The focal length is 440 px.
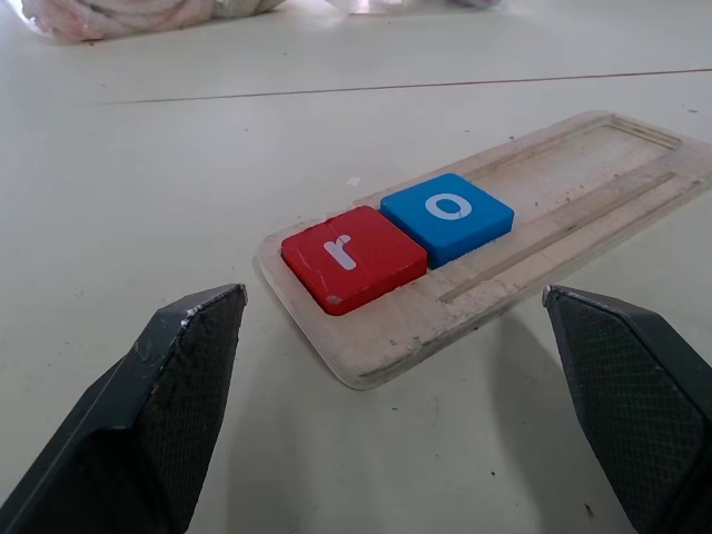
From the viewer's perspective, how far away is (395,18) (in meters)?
0.370

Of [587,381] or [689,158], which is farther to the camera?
[689,158]

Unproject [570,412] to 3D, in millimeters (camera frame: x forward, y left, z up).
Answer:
(96, -47, -32)

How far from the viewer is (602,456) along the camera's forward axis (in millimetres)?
77

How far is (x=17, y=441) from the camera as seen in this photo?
9.7 cm

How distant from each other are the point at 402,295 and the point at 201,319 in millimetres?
57

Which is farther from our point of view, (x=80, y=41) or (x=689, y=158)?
(x=80, y=41)

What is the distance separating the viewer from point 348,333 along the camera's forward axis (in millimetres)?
110

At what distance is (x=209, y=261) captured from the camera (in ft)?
0.462

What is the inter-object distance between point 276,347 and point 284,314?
0.039 feet

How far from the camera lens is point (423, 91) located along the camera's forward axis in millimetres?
237

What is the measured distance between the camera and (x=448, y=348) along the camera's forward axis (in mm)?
109

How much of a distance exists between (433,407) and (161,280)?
9.0 centimetres

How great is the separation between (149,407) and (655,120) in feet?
0.765

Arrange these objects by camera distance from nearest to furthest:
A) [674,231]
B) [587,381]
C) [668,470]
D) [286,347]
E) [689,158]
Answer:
[668,470] → [587,381] → [286,347] → [674,231] → [689,158]

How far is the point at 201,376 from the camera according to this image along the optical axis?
0.254ft

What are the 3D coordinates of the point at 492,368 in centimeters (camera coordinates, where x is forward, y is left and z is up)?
(10.4, -3.2, -2.4)

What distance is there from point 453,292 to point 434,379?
28 mm

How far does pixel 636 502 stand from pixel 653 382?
0.065 feet

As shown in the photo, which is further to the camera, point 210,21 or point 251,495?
point 210,21

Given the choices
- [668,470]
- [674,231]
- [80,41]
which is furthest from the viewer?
[80,41]

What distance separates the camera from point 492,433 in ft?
0.303

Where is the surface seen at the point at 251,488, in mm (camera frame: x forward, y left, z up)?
(85, 21, -43)
